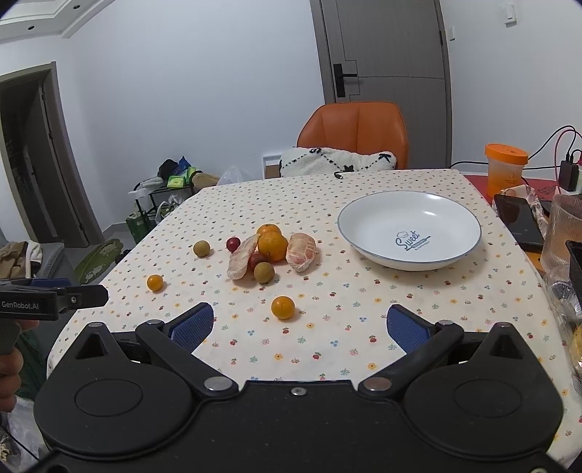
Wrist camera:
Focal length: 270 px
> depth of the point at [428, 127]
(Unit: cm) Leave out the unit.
162.6
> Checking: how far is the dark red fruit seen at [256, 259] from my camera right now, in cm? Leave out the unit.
36.0
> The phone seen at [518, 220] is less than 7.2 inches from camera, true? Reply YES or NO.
NO
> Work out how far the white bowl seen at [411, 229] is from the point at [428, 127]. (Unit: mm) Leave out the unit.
1624
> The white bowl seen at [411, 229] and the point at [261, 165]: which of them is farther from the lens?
point at [261, 165]
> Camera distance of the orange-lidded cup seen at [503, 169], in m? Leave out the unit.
0.418
